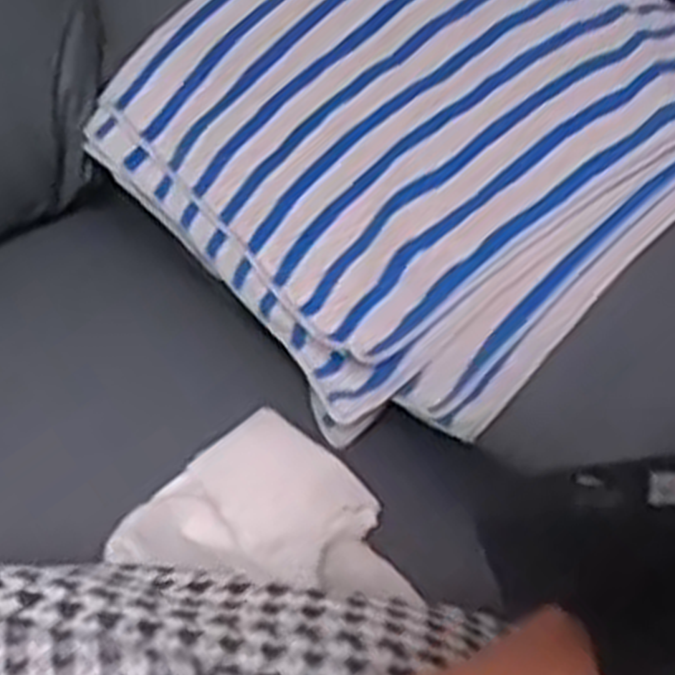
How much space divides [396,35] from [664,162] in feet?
0.590

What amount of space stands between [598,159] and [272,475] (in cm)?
25.7

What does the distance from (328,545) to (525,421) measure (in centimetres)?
15.6

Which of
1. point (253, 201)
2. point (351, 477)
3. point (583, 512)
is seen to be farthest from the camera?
point (253, 201)

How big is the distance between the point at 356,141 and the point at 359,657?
0.372 meters

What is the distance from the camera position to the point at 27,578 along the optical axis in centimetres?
47.3

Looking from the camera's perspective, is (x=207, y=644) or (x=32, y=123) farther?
(x=32, y=123)

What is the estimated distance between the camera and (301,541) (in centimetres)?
66.2

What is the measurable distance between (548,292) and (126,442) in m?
0.372

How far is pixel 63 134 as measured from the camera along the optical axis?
2.766 ft

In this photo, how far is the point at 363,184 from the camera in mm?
723

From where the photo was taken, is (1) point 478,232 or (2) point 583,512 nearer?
(2) point 583,512

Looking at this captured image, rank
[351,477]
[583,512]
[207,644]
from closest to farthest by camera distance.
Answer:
[583,512] < [207,644] < [351,477]

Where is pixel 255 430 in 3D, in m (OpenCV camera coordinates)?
(-0.047, 0.054, 0.701)

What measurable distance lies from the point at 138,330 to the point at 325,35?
0.256 meters

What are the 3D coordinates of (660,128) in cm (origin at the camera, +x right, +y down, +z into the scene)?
(18.1, -11.6, 70.7)

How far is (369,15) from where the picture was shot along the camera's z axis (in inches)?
31.09

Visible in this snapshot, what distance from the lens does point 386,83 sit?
750 millimetres

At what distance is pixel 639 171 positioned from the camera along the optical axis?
2.332ft

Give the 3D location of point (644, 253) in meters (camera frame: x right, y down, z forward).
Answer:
(0.179, -0.048, 0.728)

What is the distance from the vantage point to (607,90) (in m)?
0.721

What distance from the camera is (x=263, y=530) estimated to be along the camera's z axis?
0.677m

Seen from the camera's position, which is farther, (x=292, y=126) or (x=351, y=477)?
(x=292, y=126)
